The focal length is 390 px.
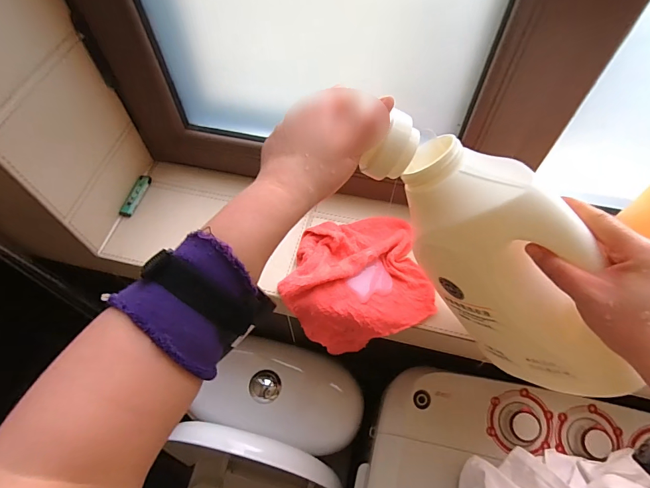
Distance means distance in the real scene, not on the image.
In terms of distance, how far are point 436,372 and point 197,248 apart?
1.503ft

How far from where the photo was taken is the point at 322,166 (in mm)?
300

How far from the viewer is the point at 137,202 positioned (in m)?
0.652

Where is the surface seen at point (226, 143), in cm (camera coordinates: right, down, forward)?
(-17.0, -17.3, 66.9)

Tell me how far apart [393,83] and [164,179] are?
17.56 inches

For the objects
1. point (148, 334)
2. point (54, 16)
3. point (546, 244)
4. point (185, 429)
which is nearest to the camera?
point (148, 334)

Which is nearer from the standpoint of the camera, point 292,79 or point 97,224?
point 97,224

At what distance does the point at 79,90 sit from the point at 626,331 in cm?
65.0

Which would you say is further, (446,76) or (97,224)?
(446,76)

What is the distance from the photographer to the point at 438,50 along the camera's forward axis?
67.4 cm

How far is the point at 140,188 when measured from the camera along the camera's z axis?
659mm

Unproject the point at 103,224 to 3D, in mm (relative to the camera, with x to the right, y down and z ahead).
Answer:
(-346, -31, 607)

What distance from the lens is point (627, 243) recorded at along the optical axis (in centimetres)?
28.9

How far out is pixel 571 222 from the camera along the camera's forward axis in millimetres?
299

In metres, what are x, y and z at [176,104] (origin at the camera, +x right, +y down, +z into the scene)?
(-0.225, -0.212, 0.589)

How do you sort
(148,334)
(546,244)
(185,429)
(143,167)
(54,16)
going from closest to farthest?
(148,334)
(546,244)
(54,16)
(185,429)
(143,167)

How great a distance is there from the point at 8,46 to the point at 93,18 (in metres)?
0.106

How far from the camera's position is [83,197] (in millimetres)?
557

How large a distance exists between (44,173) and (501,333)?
0.569 m

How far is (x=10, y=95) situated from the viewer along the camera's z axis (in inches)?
16.78

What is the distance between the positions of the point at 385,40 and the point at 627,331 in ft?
1.927

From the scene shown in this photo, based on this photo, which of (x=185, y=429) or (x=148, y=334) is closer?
(x=148, y=334)

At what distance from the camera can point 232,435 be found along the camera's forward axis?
0.584 metres
